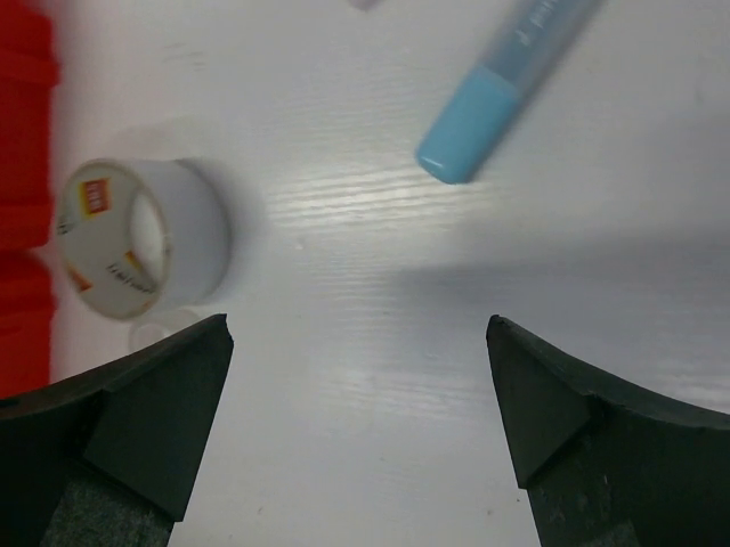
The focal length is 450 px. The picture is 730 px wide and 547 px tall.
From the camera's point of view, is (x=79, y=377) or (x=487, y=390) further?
(x=487, y=390)

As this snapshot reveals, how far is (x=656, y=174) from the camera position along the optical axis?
0.17m

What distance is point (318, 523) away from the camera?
26.5 centimetres

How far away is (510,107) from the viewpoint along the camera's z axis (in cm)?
17.6

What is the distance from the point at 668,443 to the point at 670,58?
0.541 ft

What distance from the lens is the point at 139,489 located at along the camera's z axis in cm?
9.3

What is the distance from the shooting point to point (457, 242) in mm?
206

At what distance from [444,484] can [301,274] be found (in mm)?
133

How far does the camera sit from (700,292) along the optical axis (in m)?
0.17

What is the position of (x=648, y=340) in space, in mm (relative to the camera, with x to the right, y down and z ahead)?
(113, 29, 184)

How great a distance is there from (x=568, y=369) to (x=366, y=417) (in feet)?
0.53

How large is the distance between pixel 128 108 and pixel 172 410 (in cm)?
22.6

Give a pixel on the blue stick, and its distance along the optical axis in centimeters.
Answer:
(502, 97), 17.4 centimeters

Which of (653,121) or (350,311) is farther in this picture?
(350,311)

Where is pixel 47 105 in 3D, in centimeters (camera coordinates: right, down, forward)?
(-21.0, -10.6, 28.3)

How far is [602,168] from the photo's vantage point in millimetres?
179

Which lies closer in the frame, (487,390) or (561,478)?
(561,478)

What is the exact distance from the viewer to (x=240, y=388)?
269 millimetres
